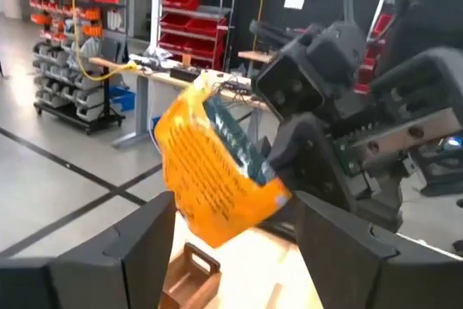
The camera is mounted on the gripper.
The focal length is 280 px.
- How much do the fingers need to go left or right to get in line with the brown tray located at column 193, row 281, in inches?
- Looks like 1.5 inches to the left.
- The brown tray — depth, in inches?
- I'd estimate 17.9 inches.
- Identify whether the end effector should move up or down in the wrist image to point at the brown tray.
- Down, in its own frame.
